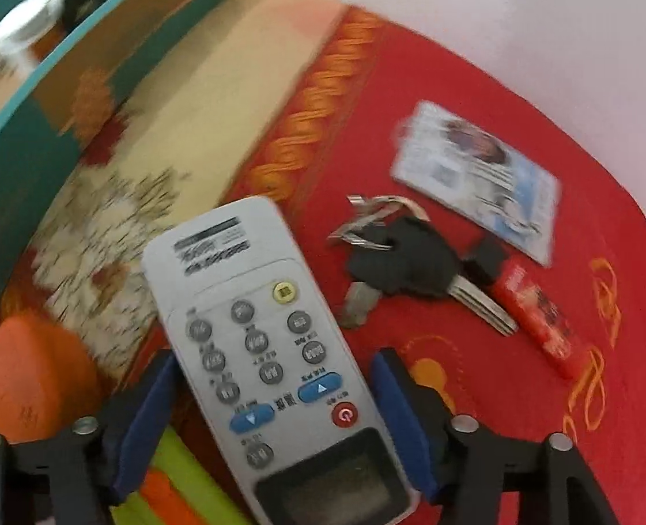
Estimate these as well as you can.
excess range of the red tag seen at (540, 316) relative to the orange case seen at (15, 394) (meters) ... 0.060
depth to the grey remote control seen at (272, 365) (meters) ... 0.105
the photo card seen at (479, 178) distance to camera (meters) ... 0.154
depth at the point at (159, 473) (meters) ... 0.082
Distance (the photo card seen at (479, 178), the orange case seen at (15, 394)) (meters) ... 0.199
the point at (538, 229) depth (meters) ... 0.152
